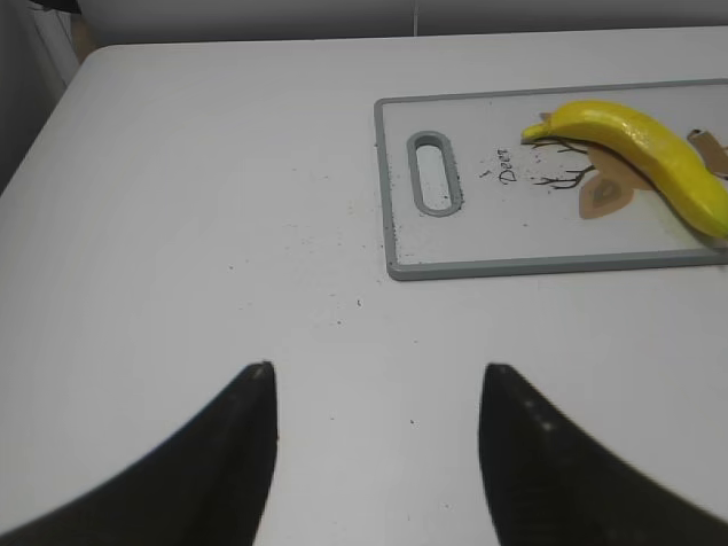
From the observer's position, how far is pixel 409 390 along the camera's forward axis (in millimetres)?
374

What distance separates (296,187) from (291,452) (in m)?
0.238

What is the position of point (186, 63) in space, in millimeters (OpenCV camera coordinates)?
(-199, -235, 631)

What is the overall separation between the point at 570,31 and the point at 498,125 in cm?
20.5

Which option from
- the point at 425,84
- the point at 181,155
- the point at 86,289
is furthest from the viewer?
the point at 425,84

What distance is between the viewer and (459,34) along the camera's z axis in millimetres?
693

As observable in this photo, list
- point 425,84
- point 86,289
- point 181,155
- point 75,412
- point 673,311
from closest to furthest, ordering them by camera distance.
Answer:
1. point 75,412
2. point 673,311
3. point 86,289
4. point 181,155
5. point 425,84

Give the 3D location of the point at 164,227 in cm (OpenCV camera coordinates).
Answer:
(-16.7, -3.8, 47.4)

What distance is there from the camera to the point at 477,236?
0.448m

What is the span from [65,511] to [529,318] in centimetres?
37.0

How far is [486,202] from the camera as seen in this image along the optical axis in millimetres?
473

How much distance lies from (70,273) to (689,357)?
0.457 m

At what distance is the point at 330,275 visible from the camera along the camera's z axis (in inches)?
17.19

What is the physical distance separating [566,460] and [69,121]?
616 millimetres

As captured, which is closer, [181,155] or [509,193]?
[509,193]

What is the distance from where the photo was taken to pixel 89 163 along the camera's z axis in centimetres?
53.0

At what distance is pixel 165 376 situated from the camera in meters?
0.388

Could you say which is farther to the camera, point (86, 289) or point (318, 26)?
point (318, 26)

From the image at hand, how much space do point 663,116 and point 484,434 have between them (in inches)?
20.61

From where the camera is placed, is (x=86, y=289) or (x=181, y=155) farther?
(x=181, y=155)

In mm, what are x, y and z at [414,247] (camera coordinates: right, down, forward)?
(40, -20, 444)

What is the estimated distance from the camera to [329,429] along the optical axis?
0.360 meters

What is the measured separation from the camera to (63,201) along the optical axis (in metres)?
0.499
